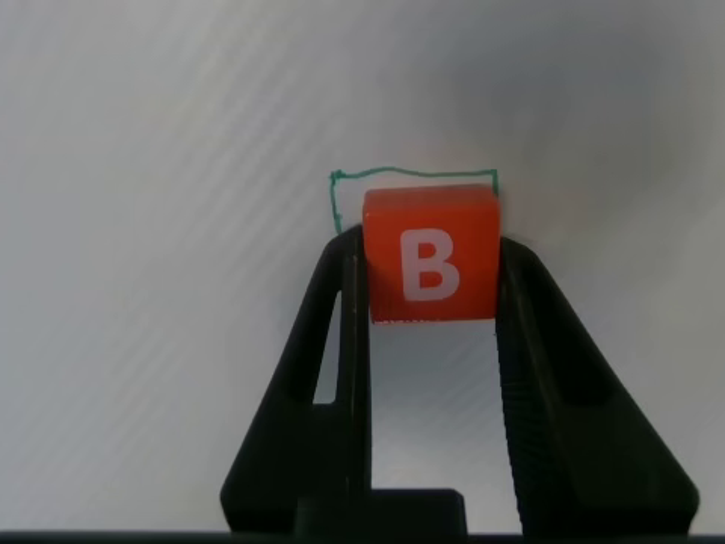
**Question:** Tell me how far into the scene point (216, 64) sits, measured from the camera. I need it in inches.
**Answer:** Around 4.2 in

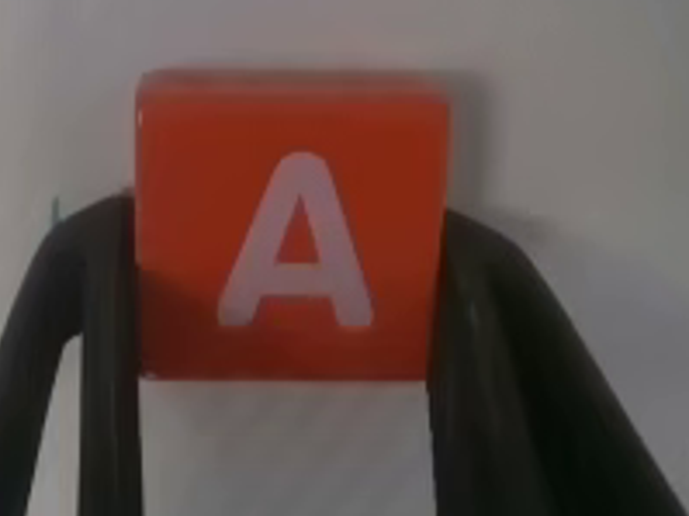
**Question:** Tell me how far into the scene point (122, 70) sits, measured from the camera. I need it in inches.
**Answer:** Around 4.7 in

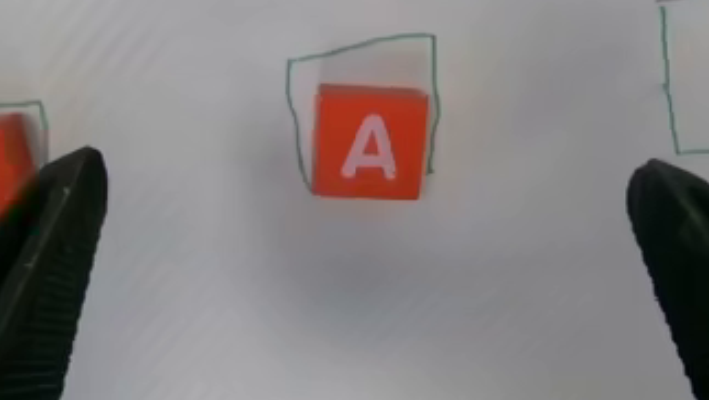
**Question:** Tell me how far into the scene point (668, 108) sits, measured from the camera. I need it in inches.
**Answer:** Around 8.5 in

